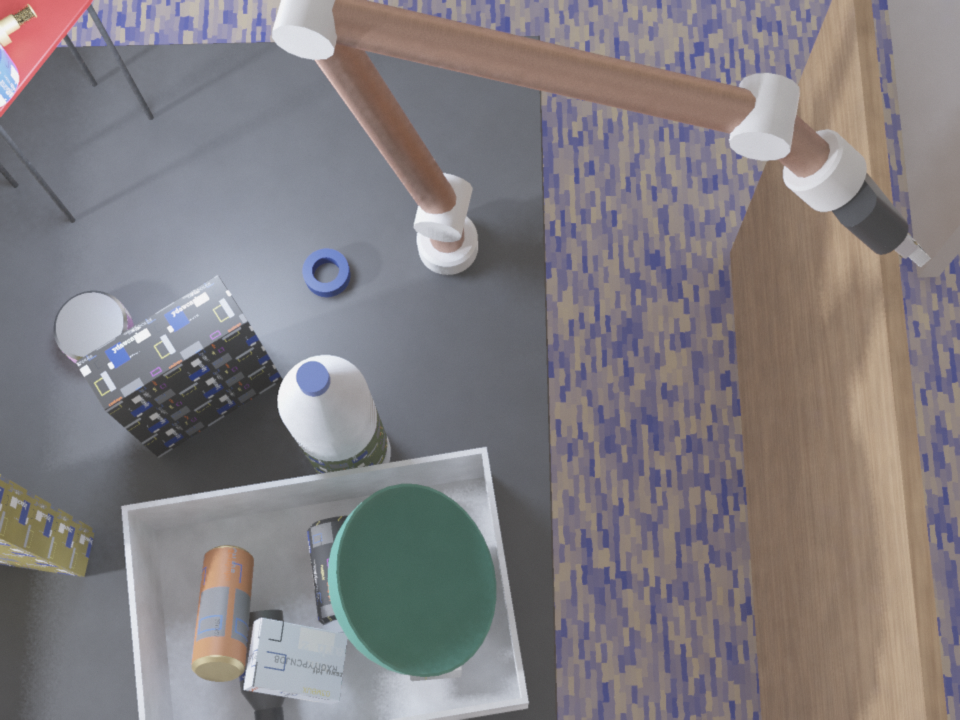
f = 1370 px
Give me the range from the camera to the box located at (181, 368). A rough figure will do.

Around 1.4 meters

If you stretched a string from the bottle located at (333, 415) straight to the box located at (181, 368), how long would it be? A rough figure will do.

Around 0.2 meters

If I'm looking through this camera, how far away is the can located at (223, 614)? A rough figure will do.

Around 1.4 meters

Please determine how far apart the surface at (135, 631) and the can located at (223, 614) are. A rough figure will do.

Around 0.1 meters

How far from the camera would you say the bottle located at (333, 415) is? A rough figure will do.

Around 1.3 meters

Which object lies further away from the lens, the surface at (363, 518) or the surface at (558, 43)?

The surface at (558, 43)

